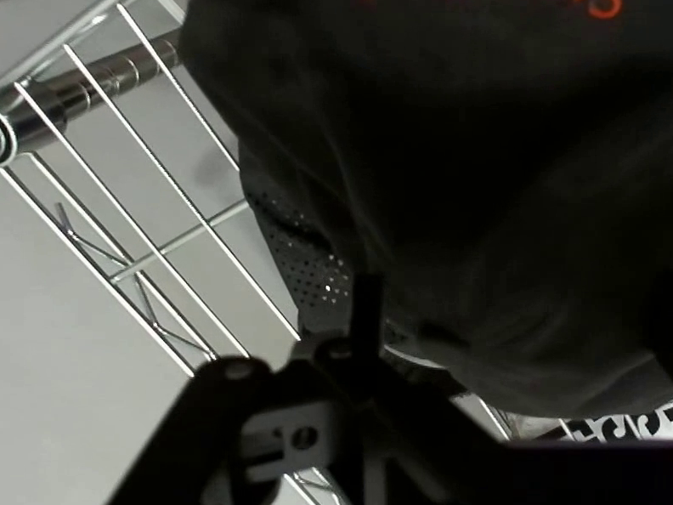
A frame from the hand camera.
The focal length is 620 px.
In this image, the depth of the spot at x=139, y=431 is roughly 65 centimeters.
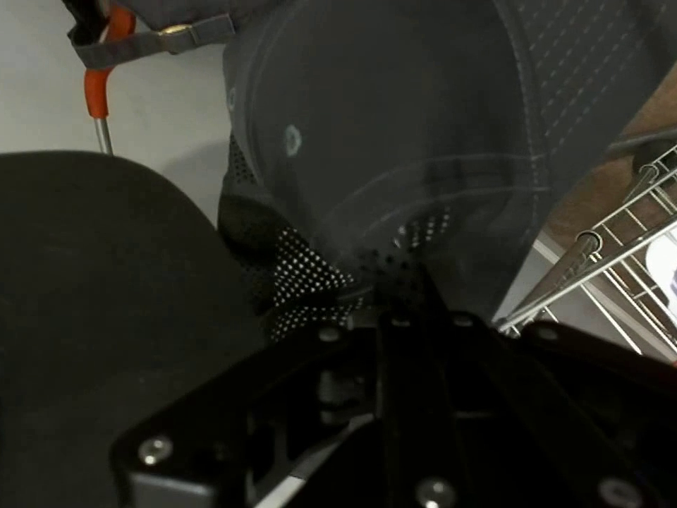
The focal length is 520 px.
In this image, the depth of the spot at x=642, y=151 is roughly 114 centimeters.
